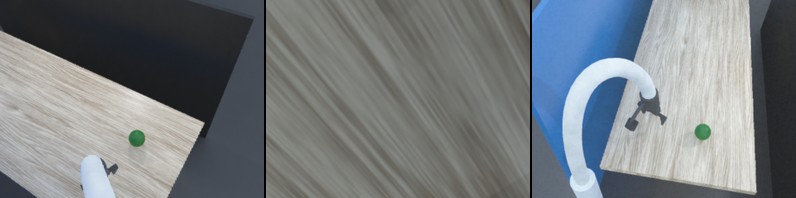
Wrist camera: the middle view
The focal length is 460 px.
Please verify whether the lens is less than 80 millimeters from the spot at pixel (489,131). Yes or no? no
does the spot at pixel (388,182) sit closer to the lens than the spot at pixel (336,62) does
Yes or no? no
How far does the spot at pixel (524,142) lie from the point of view of this shot? Somewhere near 152 millimeters.
distance camera the spot at pixel (340,29) 131 millimeters.
Give me the range from the camera to the spot at pixel (514,184). Maybe 165 millimeters.
Length of the straight line joining the spot at pixel (336,62) and the spot at pixel (489,131)? Around 54 millimeters, point to point.
